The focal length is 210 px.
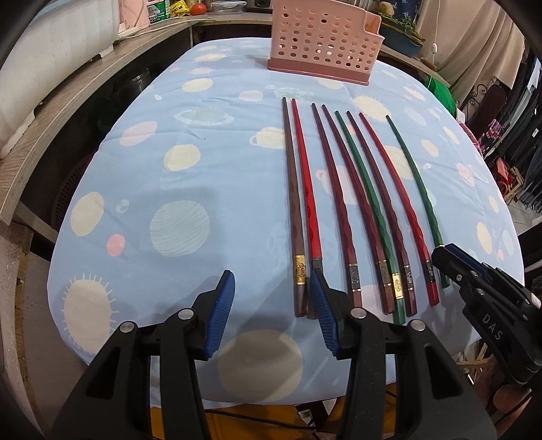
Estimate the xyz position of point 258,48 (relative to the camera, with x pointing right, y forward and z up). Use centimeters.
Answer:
(-3.0, 34.7, 38.0)

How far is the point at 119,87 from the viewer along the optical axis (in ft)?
1.225

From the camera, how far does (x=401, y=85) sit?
0.337 meters

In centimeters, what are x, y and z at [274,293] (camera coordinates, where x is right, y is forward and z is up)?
(0.2, 12.6, -4.7)

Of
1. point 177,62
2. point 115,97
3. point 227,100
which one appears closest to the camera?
point 227,100

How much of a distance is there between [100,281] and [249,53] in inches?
17.44

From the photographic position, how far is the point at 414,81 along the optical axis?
0.407 meters

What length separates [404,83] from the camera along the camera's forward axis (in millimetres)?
358

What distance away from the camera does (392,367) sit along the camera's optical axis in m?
0.101

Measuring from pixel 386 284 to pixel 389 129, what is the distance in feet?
0.677

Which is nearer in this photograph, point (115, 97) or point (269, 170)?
point (269, 170)

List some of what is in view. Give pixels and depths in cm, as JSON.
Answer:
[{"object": "bright red chopstick", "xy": [307, 190], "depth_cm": 16.3}]

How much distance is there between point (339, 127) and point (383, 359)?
227 mm

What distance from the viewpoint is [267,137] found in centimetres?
19.2

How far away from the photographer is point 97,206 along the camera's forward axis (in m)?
0.142

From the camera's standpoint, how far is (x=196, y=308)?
0.082m

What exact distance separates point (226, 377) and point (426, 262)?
17.6 centimetres

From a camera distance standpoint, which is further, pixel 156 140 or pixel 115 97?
pixel 115 97
